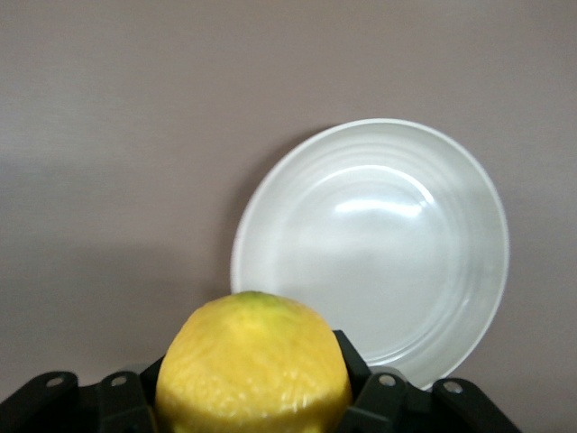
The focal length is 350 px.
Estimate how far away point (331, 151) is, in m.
0.226
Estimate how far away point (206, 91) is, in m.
0.221
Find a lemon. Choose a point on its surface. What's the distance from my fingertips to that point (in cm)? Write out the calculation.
Where the fingertips would meet: at (269, 352), depth ~ 16.4 cm
Lemon: at (253, 363), depth ~ 9.9 cm
Ahead = object depth - fingertip depth = 9.9 - 16.4 = -6.5 cm
Right of the fingertips ~ 0.0 cm
Down from the fingertips ~ -2.2 cm
Distance = sqrt(ahead**2 + right**2 + down**2) = sqrt((-6.5)**2 + 0.0**2 + (-2.2)**2) = 6.9 cm
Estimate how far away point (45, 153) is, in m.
0.207
